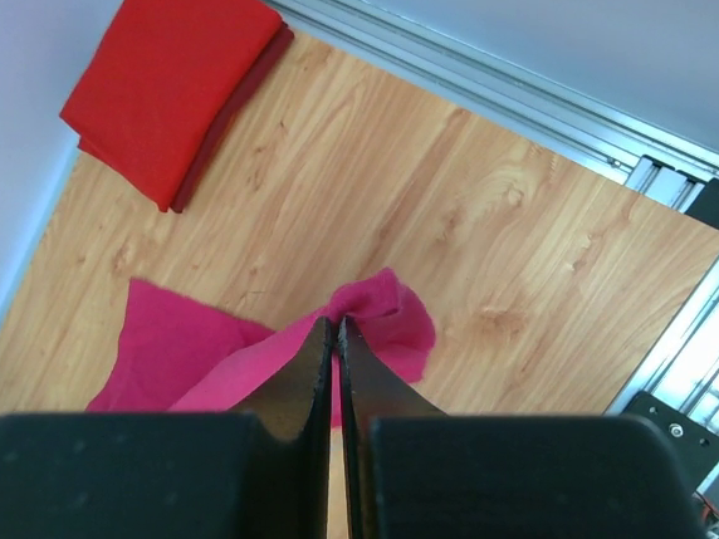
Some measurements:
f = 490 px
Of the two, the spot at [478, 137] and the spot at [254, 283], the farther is the spot at [254, 283].
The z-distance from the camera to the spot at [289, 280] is 54.0 cm.
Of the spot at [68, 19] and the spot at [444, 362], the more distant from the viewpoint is the spot at [68, 19].
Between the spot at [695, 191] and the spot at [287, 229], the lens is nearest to the spot at [695, 191].
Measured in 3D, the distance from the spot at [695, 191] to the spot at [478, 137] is 19.2 cm.
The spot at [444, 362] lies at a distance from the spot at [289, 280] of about 18.8 cm.
